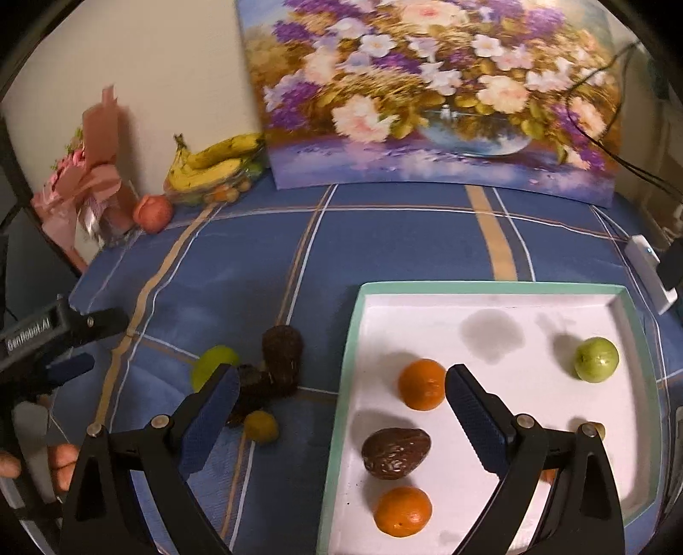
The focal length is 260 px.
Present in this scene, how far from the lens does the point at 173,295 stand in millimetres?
292

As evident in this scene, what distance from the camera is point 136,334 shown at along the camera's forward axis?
0.872 ft

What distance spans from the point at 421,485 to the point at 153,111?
29.28 inches

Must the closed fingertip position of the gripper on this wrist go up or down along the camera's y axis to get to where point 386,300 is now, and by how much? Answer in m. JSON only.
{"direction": "up", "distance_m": 0.030}

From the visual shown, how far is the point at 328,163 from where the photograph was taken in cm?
35.4

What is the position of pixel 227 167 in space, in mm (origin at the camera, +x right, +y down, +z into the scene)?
(-188, -210, 372)

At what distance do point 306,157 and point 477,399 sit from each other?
0.380 m

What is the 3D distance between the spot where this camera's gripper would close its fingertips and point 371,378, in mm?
73

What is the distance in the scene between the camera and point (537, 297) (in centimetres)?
18.9

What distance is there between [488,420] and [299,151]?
0.394 metres

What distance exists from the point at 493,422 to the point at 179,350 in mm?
282

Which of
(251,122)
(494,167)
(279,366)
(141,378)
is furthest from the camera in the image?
(251,122)

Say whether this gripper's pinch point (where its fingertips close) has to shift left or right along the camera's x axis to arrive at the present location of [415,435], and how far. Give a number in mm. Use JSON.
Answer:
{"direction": "right", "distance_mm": 45}

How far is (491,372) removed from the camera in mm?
174

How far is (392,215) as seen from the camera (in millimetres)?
301

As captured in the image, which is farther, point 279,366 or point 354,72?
point 354,72

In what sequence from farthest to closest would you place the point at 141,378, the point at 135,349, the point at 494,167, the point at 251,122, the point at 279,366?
the point at 251,122, the point at 494,167, the point at 135,349, the point at 141,378, the point at 279,366

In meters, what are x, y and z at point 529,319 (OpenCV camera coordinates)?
(0.171, 0.023, 0.191)

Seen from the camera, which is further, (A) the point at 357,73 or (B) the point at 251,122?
(B) the point at 251,122

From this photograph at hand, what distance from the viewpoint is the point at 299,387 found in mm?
200

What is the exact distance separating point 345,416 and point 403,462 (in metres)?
0.049

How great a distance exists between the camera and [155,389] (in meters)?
0.214

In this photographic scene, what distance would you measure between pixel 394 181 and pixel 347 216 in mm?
105

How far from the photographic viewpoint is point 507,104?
227 mm

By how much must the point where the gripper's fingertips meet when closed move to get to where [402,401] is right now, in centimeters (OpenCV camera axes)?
(4.4, 4.3, 4.8)

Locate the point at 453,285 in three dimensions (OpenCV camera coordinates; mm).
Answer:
(92, -6, 200)

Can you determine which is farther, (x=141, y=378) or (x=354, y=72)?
(x=354, y=72)
